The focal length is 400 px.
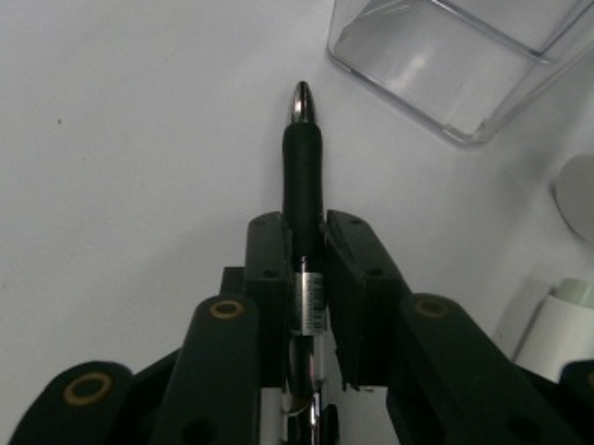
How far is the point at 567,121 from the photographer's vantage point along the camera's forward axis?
0.13 meters

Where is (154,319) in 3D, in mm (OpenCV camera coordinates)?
(-39, 27, 107)

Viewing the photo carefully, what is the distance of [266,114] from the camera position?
4.98 inches

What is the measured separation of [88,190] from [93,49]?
5.0cm

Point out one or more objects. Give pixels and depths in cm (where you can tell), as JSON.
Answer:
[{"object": "clear plastic box", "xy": [463, 63]}, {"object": "black pen", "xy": [301, 167], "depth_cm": 9.5}]

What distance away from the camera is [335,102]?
12.9 cm

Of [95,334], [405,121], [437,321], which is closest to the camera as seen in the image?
[437,321]

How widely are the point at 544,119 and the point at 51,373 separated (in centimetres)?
16.4

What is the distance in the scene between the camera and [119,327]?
0.11 m

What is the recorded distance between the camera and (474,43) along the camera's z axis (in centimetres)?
14.0

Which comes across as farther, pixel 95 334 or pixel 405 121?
pixel 405 121

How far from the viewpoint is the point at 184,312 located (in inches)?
4.26

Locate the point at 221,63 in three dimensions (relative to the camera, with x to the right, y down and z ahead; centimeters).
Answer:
(-2.5, -5.2, 13.0)

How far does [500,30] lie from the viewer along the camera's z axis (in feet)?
0.47

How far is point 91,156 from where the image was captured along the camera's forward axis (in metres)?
0.12

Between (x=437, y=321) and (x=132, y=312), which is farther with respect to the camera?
(x=132, y=312)

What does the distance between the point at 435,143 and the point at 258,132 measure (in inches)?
2.15

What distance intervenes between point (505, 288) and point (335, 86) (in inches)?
3.10
